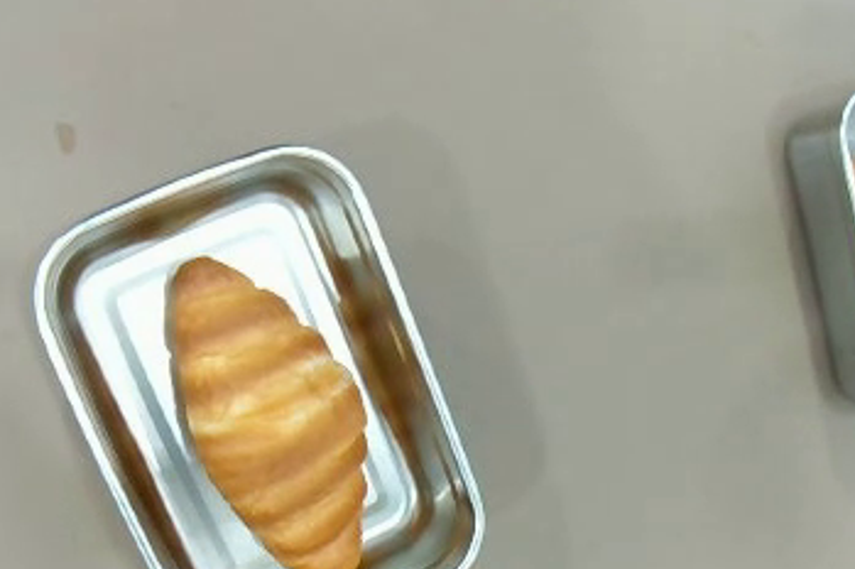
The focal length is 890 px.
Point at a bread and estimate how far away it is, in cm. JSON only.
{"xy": [273, 410], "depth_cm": 32.8}
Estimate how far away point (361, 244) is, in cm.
32.9
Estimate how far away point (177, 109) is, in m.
0.343
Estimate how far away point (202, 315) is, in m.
0.330
